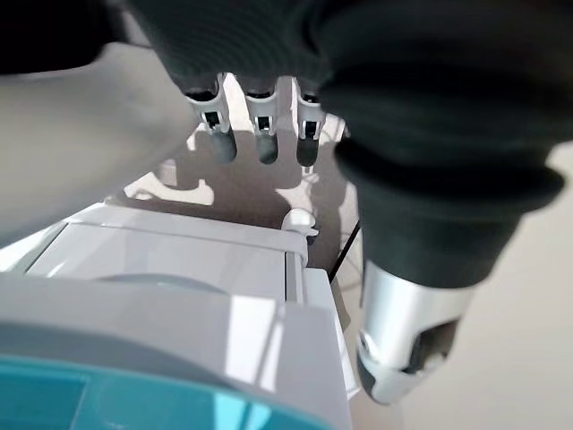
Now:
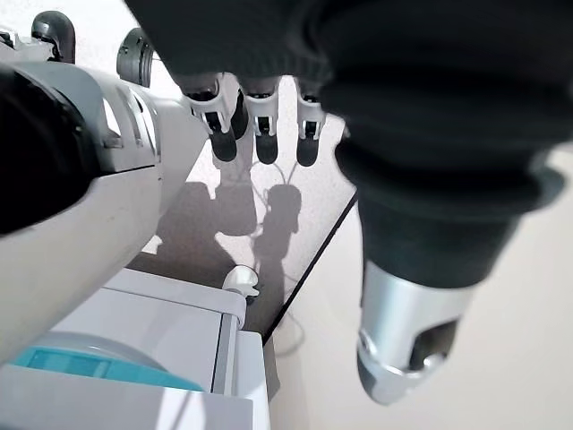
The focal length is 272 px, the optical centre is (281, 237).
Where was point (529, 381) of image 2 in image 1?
out of view
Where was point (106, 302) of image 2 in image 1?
[178, 246]
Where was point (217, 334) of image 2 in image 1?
[282, 271]
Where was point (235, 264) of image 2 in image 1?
[292, 207]
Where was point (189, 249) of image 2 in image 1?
[244, 196]
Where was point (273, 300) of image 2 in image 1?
[333, 242]
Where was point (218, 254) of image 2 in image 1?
[273, 199]
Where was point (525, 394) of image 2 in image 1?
out of view
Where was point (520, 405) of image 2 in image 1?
out of view
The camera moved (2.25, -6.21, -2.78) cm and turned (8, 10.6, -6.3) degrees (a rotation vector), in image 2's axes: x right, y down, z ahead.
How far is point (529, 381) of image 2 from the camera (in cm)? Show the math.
Same point in image 1: out of view, so can't triangulate
Depth ≈ 29.6 cm
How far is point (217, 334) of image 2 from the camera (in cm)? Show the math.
Same point in image 1: (282, 271)
Lens distortion: small
With the camera's turn undone = (282, 271) rotated by (-8, -10.6, 6.3) degrees = (224, 309)
Shift in y = 309 - 334 = -25 px
Pixels from centre = 309 - 237 = 72 px
Depth = (focal length * move down - pixels from centre * move ahead) / shift = (272 * (-6.21) - 72 * (-2.78)) / (-25) = (-1689.12 - (-200.16)) / (-25) = -1488.96 / (-25) = 59.6 cm
